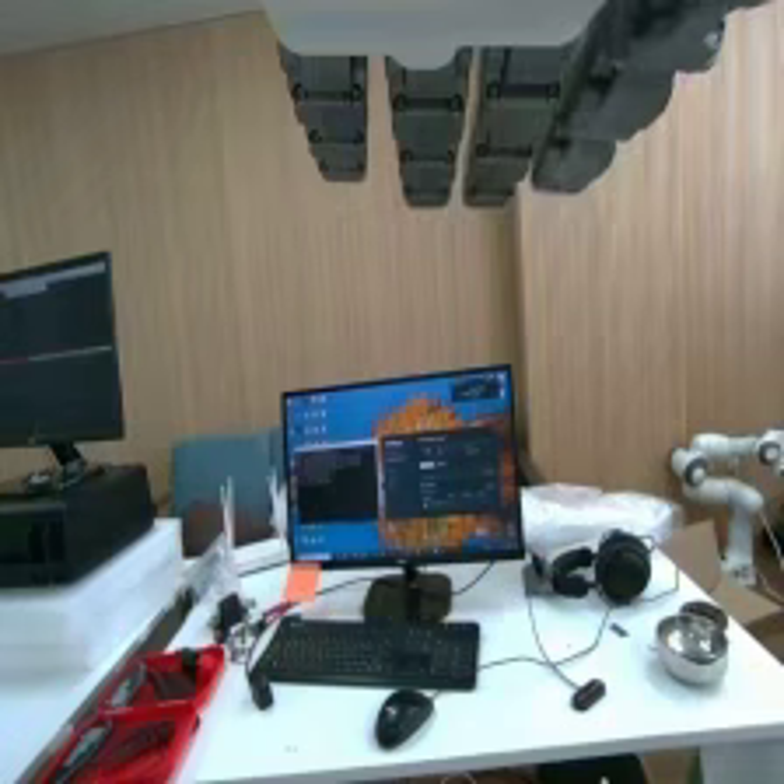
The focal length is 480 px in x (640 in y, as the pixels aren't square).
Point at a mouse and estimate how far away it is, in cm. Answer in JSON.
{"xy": [404, 715], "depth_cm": 77.2}
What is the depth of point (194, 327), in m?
2.793
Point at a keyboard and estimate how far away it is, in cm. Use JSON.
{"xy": [369, 652], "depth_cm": 95.4}
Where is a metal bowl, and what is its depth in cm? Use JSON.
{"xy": [694, 649], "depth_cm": 80.2}
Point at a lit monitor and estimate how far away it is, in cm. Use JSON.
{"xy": [404, 474], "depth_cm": 110.5}
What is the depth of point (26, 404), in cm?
118.3
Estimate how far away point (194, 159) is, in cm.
274.9
